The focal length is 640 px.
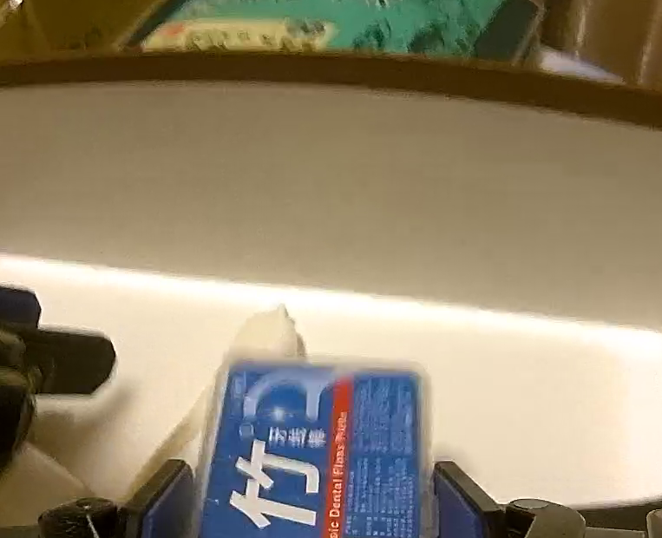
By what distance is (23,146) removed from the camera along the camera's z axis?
0.727 feet

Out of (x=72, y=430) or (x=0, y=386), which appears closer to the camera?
(x=0, y=386)

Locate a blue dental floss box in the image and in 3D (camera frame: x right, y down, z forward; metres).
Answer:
(321,500), at (-0.002, 0.043, 0.115)

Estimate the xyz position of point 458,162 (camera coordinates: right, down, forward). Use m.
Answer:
(0.039, -0.033, 0.194)

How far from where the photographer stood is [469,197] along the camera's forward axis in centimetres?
20.4

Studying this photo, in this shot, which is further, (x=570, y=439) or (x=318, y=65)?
(x=570, y=439)

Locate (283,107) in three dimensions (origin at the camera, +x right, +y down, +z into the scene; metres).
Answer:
(-0.014, -0.049, 0.190)

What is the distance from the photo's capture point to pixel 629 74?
1140mm

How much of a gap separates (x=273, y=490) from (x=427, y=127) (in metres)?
0.115

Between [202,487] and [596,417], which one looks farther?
[596,417]

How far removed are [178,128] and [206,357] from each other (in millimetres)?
92

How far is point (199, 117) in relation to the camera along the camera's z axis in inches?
7.85

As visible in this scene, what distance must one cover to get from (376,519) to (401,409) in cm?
2.4

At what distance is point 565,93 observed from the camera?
0.168 metres

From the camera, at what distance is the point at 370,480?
11.8cm

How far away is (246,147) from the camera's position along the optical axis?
206mm

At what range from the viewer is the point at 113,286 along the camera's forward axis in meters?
0.272
